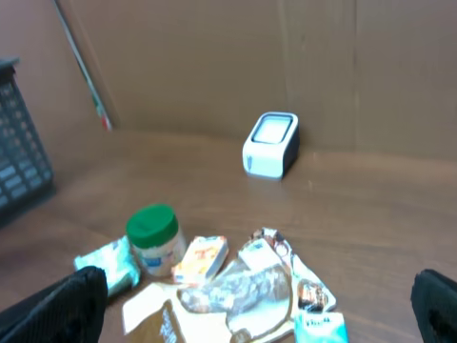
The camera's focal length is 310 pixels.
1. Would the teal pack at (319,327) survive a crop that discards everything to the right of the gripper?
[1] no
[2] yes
[1]
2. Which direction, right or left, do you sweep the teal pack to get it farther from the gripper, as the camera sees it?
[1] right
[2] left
[1]
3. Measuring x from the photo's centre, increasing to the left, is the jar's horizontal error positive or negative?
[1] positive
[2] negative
[1]
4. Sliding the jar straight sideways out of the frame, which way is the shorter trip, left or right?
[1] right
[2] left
[2]
